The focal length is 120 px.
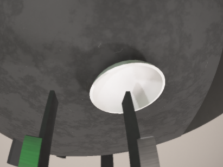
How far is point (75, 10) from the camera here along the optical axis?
9.3 cm

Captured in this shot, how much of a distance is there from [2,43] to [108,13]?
13.1 cm

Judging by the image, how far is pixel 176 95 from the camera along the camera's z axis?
218mm

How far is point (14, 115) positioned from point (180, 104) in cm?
39.5

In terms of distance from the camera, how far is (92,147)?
16.81 inches

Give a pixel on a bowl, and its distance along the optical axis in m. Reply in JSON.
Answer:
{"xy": [127, 80], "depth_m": 0.163}

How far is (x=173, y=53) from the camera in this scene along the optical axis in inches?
5.64

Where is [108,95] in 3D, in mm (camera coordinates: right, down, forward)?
(-4, 17, 174)

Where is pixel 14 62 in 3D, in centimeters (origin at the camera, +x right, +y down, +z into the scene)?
(-12.6, -2.5, 12.2)

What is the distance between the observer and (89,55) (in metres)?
0.132

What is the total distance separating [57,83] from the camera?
0.519 feet

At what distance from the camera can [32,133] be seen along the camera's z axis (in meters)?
0.315

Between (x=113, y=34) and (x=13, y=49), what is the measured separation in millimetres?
122

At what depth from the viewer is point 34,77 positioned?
5.73 inches
